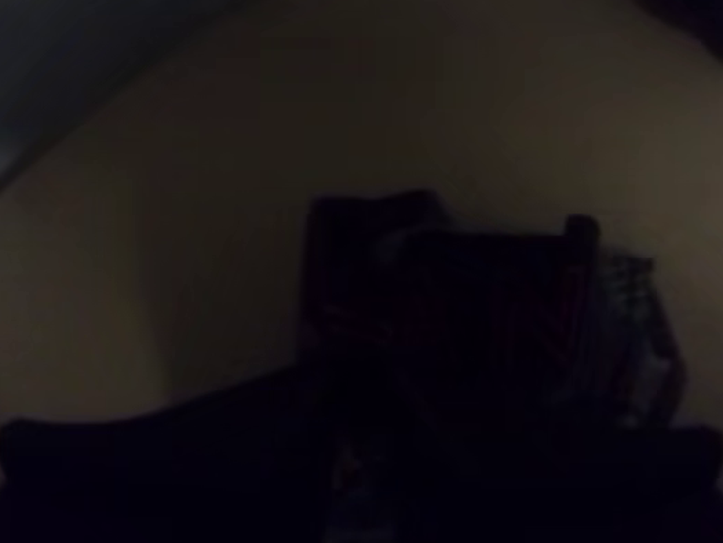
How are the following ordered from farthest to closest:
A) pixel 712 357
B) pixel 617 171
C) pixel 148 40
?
pixel 148 40 → pixel 617 171 → pixel 712 357

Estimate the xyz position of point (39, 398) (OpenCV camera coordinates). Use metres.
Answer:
(-0.240, 0.099, 0.288)

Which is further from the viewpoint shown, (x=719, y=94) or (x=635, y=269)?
(x=719, y=94)

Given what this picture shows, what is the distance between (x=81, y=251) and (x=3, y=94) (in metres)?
0.22

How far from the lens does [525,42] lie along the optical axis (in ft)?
1.20

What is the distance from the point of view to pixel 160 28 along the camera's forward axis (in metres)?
0.44

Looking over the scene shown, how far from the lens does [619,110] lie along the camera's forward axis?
0.34 m

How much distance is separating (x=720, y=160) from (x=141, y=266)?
482 mm

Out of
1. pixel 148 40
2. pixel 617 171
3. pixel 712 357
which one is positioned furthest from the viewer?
pixel 148 40

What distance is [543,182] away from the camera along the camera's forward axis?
32.1cm

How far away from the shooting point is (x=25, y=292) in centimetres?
31.4

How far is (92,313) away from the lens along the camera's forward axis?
0.31 metres

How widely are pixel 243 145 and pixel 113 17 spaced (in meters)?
0.24

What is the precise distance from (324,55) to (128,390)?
30.1 cm

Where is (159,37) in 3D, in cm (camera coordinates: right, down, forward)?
(-22.6, -25.6, 44.8)

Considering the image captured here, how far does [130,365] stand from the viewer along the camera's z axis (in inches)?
11.58

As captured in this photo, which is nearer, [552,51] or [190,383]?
[190,383]

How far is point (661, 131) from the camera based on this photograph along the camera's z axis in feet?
1.09

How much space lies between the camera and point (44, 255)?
1.061 feet

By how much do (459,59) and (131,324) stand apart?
32.6 centimetres

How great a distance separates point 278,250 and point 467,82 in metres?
0.20

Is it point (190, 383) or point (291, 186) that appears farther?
point (291, 186)

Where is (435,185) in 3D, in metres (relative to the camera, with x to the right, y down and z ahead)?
(0.052, -0.059, 0.323)
